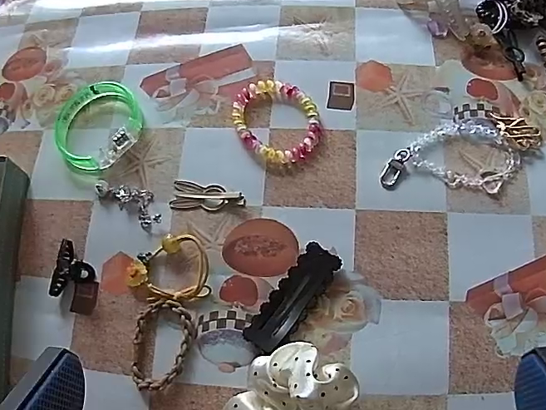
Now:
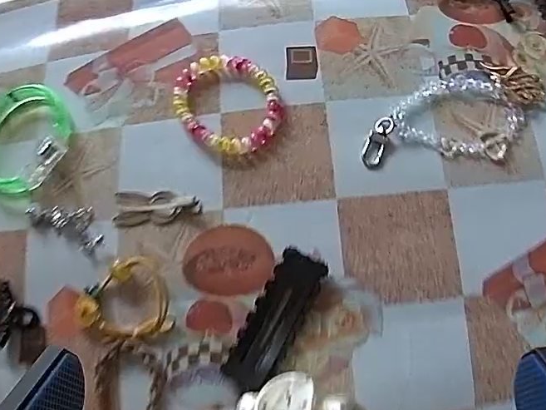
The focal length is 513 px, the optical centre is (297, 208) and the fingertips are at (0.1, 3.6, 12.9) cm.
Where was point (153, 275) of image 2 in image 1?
[198, 251]
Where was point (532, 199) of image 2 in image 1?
[517, 229]
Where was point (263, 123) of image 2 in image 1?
[303, 140]
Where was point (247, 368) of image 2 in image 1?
[264, 335]
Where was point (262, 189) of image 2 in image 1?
[295, 193]
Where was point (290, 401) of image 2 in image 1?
[296, 360]
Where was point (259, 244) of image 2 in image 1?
[288, 237]
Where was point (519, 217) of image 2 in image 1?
[504, 243]
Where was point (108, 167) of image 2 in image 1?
[170, 160]
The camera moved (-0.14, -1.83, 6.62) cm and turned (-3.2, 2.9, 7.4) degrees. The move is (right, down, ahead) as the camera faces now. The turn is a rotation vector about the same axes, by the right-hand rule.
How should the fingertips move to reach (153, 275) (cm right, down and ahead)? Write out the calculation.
In image 1: (198, 251)
Lens distortion: small
With the camera's turn undone = (198, 251) rotated by (3.2, -2.9, -7.4) degrees = (176, 237)
Shift in y = 237 - 275 = -38 px
Pixels from centre = 237 - 208 = 29 px
Depth = (focal length * move down - pixels from centre * move ahead) / shift = (513 * (-1.83) - 29 * 6.62) / (-38) = (-938.79 - 191.98) / (-38) = -1130.77 / (-38) = 29.8 cm
Right of the camera ≈ -8.6 cm
Down from the camera ≈ 4.0 cm
Offset = (right, down, depth) - fingertips = (-8.6, 4.0, 29.8) - (0.1, 3.6, 12.9) = (-8.7, 0.4, 16.9) cm
Between the fingers? no
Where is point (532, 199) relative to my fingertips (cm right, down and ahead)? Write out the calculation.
In image 1: (517, 229)
Lens distortion: large, but it mostly cancels out here
With the camera's turn undone = (517, 229) rotated by (3.2, -2.9, -7.4) degrees = (486, 174)
Shift in x = 486 - 532 = -46 px
Pixels from centre = 486 - 297 = 189 px
Depth = (focal length * move right - pixels from centre * move ahead) / shift = (513 * (-0.14) - 189 * 6.62) / (-46) = (-71.82 - 1251.18) / (-46) = -1323 / (-46) = 28.8 cm
Right of the camera ≈ 14.2 cm
Down from the camera ≈ -0.5 cm
Offset = (right, down, depth) - fingertips = (14.2, -0.5, 28.8) - (0.1, 3.6, 12.9) = (14.1, -4.1, 15.9) cm
Between the fingers? no
